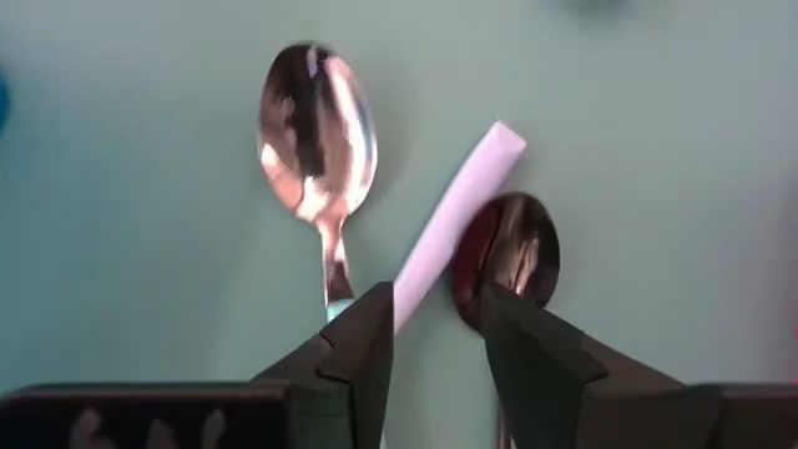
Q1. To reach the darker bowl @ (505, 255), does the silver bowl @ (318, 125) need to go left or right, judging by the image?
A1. right

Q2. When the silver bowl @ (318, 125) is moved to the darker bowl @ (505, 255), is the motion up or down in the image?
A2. down

